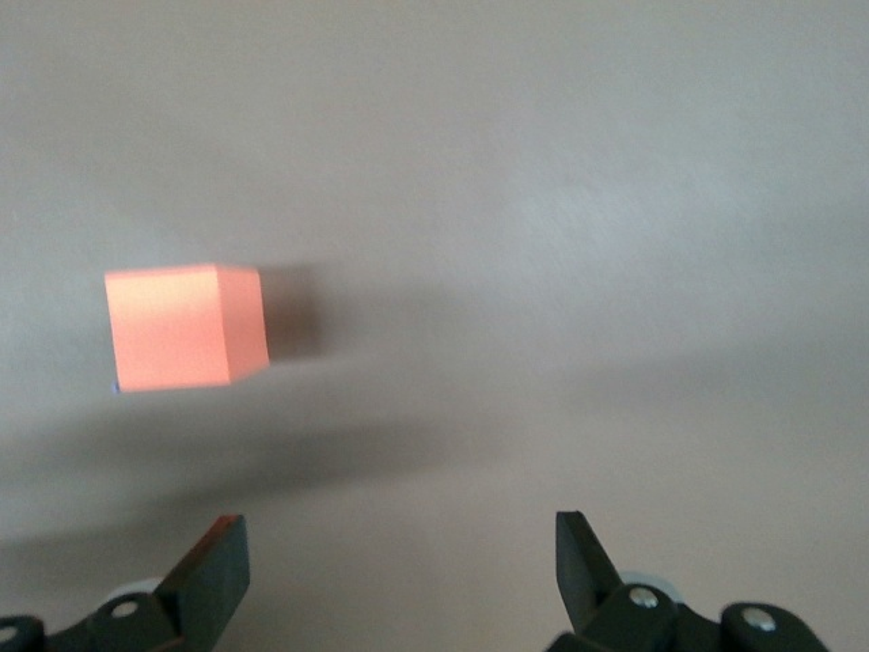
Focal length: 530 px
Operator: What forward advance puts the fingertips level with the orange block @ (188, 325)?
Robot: About 11.3 centimeters along the axis.
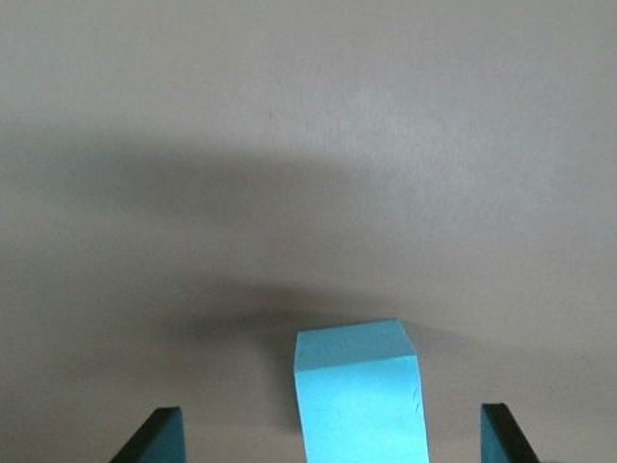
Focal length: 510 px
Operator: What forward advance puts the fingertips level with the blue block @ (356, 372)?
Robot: About 7.1 centimeters along the axis.
